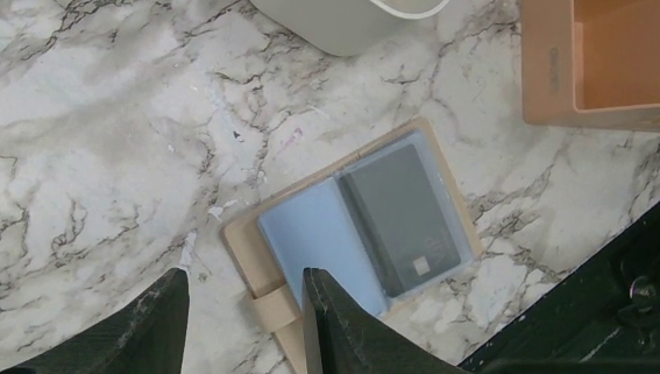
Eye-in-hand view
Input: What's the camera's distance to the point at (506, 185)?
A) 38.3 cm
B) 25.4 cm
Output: A)
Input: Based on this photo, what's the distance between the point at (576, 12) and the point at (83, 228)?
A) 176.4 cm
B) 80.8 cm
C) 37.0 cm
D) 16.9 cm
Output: C)
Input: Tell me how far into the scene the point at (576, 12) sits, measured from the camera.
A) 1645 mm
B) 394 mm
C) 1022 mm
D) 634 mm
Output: B)
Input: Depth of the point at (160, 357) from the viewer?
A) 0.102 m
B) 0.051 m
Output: A)
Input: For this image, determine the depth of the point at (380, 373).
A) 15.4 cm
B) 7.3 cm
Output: B)
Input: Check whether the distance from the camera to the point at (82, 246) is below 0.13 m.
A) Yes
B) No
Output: B)
